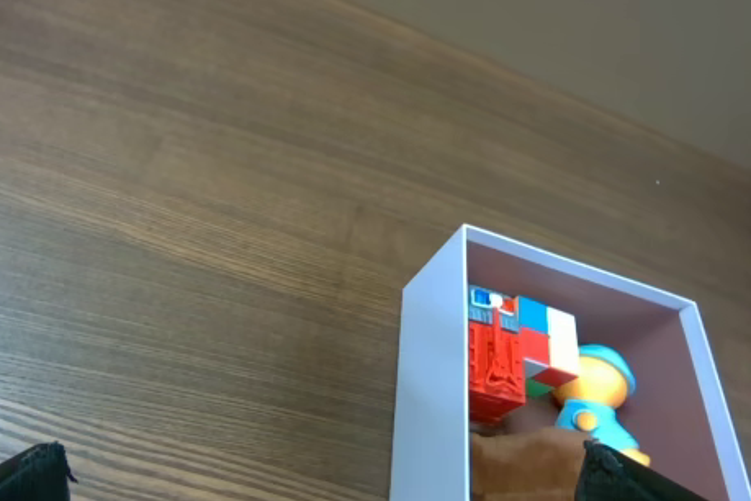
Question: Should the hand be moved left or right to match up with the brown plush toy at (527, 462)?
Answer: Right

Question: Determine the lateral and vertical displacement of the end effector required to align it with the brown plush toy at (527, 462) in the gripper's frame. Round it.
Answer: 0.12 meters to the right, 0.16 meters down

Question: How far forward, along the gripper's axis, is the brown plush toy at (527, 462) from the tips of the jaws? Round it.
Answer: 0.16 meters

